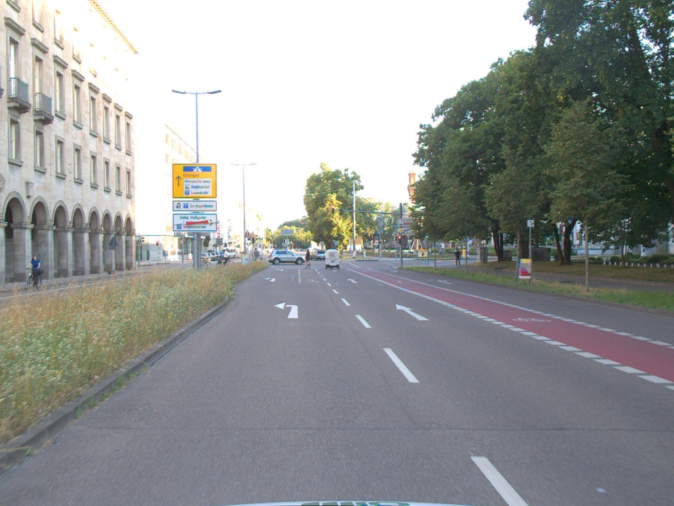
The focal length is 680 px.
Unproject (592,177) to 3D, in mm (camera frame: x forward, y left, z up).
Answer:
(26563, -9861, 2785)

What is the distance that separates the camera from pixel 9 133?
36682 mm

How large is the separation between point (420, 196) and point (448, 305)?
3698 cm

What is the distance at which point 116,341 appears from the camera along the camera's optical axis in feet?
26.8

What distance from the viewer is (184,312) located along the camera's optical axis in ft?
42.0

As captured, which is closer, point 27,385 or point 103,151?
point 27,385

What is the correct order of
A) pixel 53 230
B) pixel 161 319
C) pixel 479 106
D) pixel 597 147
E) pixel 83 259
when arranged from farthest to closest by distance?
pixel 479 106
pixel 83 259
pixel 53 230
pixel 597 147
pixel 161 319

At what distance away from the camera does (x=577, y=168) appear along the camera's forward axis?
26.2m

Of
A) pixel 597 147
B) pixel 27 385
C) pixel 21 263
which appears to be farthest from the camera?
pixel 21 263

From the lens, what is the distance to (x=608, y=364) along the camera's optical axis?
9.63 meters

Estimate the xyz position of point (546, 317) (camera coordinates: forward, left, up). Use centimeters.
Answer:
(1664, -509, -148)

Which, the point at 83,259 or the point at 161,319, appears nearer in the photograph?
the point at 161,319

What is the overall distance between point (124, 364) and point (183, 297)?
569cm

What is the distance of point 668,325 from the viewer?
49.4 feet

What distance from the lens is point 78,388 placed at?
638cm

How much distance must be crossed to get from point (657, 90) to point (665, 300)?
1203 cm

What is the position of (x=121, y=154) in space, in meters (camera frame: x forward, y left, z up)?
(60.53, 19.30, 8.42)

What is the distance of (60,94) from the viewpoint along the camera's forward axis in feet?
149

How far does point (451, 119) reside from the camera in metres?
54.0

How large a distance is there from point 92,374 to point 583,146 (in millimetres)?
22831

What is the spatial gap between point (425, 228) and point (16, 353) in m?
50.9

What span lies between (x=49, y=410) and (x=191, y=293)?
9.95m

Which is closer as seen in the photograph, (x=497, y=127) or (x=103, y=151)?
(x=497, y=127)
